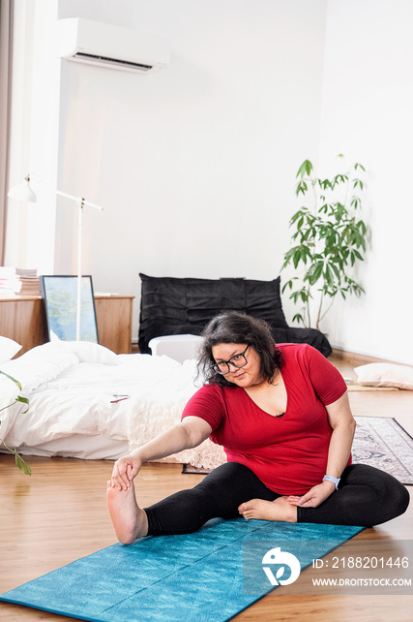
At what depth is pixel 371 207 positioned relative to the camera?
6547 millimetres

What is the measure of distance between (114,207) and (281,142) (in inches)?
72.1

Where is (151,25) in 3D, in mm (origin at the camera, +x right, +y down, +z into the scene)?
(-459, -2373, 6224)

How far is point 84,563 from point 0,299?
9.82ft

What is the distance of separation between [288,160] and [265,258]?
37.6 inches

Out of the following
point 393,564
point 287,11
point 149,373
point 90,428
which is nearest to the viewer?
point 393,564

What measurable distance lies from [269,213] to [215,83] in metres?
1.27

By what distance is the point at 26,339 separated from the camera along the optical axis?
16.8 feet

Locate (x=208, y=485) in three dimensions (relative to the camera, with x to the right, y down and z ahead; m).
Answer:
(0.01, 0.57, 2.43)

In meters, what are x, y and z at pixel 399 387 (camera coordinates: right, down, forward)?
(1.43, 0.56, 5.52)

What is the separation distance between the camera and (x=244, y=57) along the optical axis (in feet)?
22.4

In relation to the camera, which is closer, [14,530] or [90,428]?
[14,530]

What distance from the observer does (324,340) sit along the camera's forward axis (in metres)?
6.13

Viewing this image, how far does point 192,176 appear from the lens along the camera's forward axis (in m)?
6.63

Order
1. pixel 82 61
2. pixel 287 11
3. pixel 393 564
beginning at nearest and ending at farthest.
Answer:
1. pixel 393 564
2. pixel 82 61
3. pixel 287 11

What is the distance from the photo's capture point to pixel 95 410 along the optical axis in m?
3.26

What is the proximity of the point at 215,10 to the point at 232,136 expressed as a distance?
1.09 metres

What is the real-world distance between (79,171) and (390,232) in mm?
2640

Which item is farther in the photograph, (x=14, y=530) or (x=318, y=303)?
(x=318, y=303)

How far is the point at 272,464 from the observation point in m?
2.49

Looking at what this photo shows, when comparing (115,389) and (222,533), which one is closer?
(222,533)

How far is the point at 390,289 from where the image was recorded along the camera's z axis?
636 centimetres

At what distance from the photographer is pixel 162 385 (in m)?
3.60
